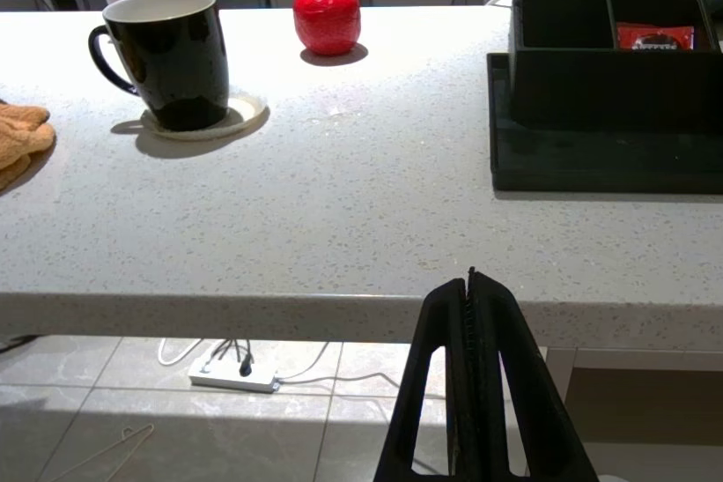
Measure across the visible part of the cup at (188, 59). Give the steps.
Actual span ≈ 8.3 cm
Edge pixels: (125, 70), (226, 53)
Span in the image = √((226 - 125)² + (70 - 53)²) = 102 px
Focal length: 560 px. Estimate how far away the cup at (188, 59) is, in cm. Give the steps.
Distance from the camera = focal length · actual span / span in the image = 560 · 8.3 / 102 = 45.6 cm
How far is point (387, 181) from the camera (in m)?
0.420
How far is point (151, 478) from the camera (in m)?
1.147
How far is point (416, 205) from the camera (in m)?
0.392
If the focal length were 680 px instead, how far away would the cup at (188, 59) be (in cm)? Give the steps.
Distance from the camera = focal length · actual span / span in the image = 680 · 8.3 / 102 = 55.3 cm
